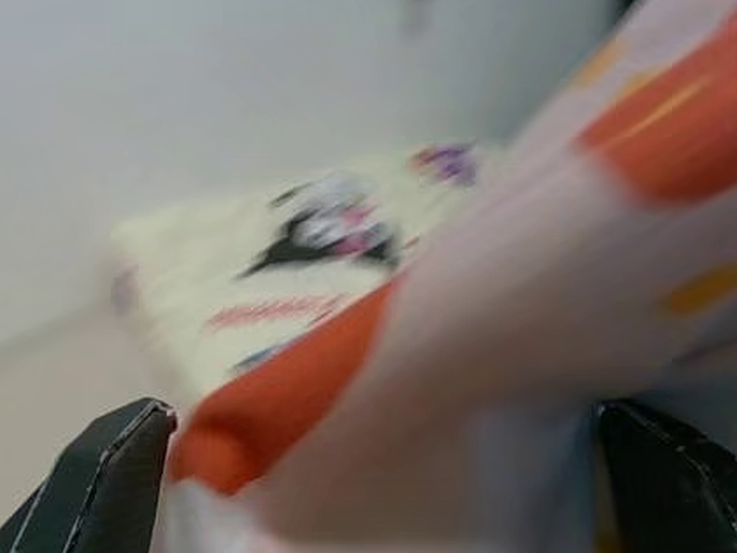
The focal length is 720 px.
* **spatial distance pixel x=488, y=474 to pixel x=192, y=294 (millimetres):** 710
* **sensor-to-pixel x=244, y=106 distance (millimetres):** 880
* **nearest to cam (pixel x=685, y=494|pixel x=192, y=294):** pixel x=685, y=494
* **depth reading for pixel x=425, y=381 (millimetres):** 80
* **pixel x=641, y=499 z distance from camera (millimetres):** 94
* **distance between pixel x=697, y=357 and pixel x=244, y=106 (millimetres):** 845
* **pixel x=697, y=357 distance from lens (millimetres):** 85
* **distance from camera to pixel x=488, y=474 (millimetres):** 91
